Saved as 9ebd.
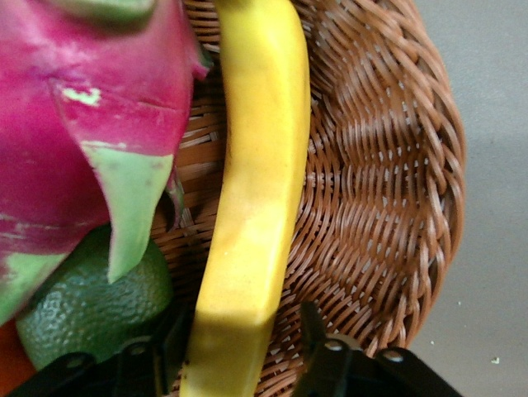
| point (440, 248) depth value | 12.8 centimetres. |
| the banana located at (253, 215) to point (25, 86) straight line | 8.2 centimetres. |
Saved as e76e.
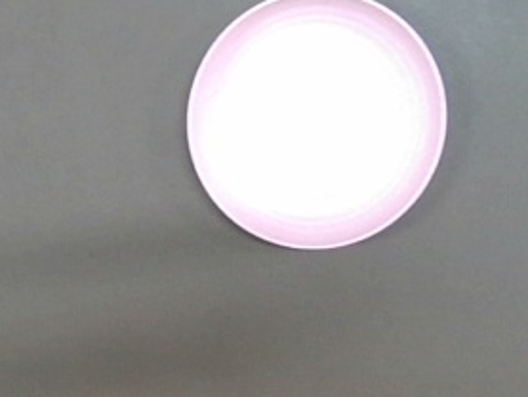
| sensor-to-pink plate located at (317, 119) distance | 59.2 centimetres. |
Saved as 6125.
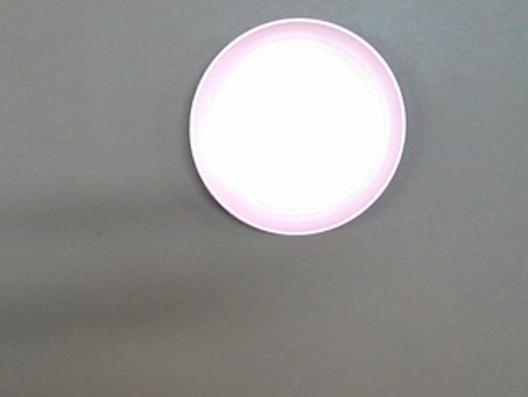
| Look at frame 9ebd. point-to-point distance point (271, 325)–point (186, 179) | 8.5 centimetres. |
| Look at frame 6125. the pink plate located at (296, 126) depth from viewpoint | 59.9 centimetres. |
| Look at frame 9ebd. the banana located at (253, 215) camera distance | 12.9 centimetres. |
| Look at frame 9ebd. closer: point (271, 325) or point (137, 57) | Point (137, 57). |
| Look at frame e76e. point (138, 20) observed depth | 60.2 centimetres. |
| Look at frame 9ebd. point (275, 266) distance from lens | 13.2 centimetres. |
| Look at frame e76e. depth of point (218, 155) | 59.6 centimetres. |
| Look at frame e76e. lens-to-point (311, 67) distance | 58.8 centimetres. |
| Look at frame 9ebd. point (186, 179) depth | 16.8 centimetres. |
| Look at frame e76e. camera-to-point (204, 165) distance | 59.3 centimetres. |
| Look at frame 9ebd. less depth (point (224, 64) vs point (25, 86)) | Point (25, 86). |
